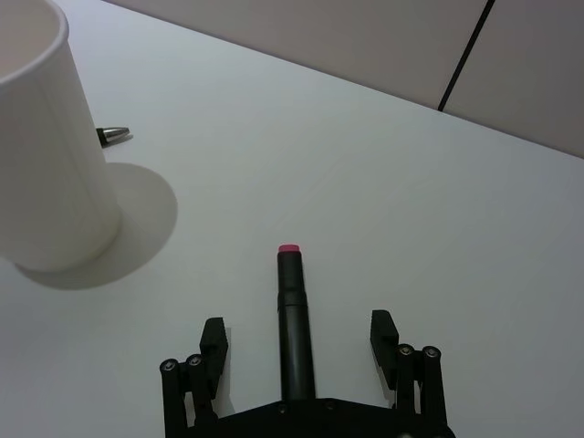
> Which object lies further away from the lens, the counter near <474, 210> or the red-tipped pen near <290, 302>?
It would be the counter.
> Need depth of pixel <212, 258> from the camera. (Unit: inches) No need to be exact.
Close to 8 in.
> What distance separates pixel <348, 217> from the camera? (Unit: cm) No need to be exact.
Estimated at 23 cm.
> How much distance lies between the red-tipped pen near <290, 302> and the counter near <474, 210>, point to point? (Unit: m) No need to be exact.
approx 0.15 m
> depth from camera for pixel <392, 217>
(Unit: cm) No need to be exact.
Around 24 cm.
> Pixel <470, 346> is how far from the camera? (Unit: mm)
Somewhere near 188 mm.
